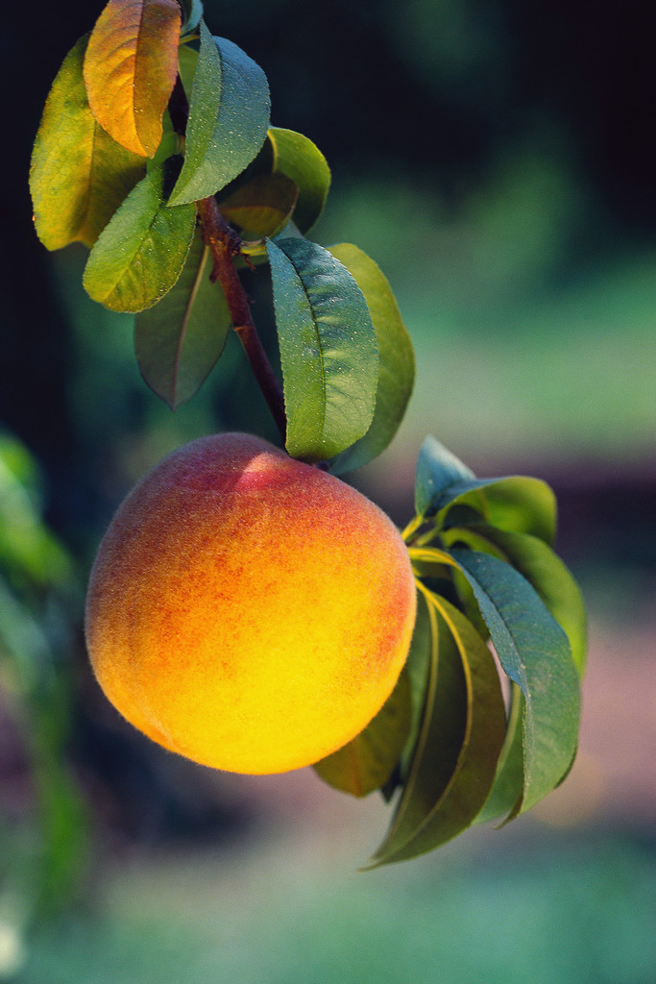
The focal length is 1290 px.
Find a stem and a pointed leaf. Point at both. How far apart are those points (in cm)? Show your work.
Stem: at (230, 279), depth ≈ 27.8 cm
Pointed leaf: at (432, 740), depth ≈ 32.9 cm
Difference in the image plane ≈ 11.9 cm
Depth difference = 32.9 - 27.8 = 5.1 cm
Total distance = sqrt(difference in the image plane^2 + depth difference^2) = sqrt(11.9^2 + 5.1^2) = 12.9 cm
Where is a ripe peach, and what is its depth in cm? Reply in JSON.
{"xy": [248, 608], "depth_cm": 25.6}
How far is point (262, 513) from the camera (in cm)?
26.1
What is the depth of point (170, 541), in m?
0.262
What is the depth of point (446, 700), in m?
0.329
